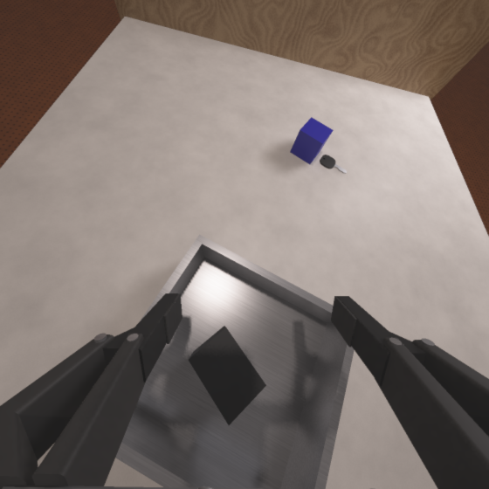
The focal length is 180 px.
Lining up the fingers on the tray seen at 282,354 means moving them 3.2 centimeters right and 8.8 centimeters down.
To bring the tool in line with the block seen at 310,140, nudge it right.
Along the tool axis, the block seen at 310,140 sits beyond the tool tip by 19.6 centimeters.
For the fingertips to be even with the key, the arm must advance 22.5 centimeters.
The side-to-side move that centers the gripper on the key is 13.8 centimeters right.
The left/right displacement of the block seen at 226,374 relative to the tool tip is 2.4 centimeters left.
